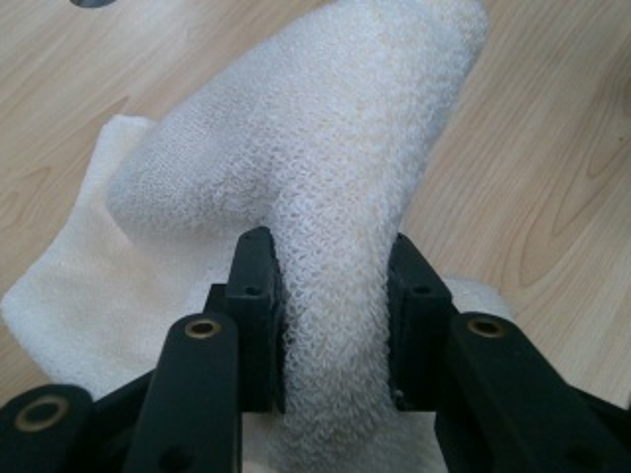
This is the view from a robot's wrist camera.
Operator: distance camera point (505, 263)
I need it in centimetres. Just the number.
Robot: 25.7
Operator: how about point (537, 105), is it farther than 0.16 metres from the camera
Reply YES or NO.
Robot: YES
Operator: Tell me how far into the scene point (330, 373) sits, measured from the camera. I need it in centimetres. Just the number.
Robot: 8.3
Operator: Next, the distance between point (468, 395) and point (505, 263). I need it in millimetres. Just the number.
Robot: 211
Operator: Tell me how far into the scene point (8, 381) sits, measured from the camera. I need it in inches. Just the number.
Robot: 8.5
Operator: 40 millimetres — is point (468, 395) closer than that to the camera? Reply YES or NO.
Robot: NO
